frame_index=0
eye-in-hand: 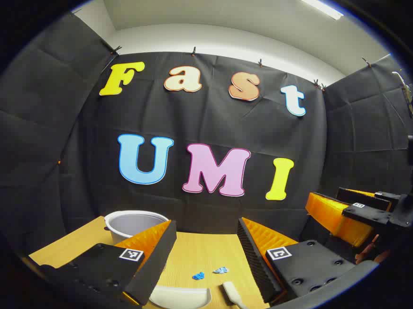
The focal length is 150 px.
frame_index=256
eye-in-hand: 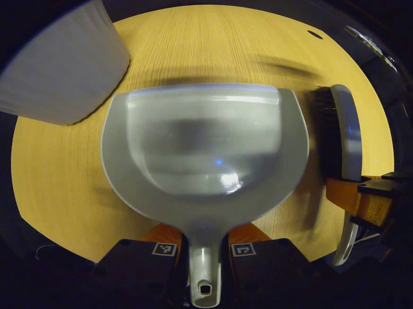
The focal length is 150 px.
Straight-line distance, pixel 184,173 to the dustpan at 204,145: 3.8 centimeters.
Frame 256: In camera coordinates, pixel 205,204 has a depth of 13.4 centimeters.
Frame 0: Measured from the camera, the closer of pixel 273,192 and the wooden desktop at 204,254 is the wooden desktop at 204,254.
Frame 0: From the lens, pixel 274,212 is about 69.6 centimeters away.
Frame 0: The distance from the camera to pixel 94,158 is 63.8 centimeters.
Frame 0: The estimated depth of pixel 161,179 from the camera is 66.4 centimeters.
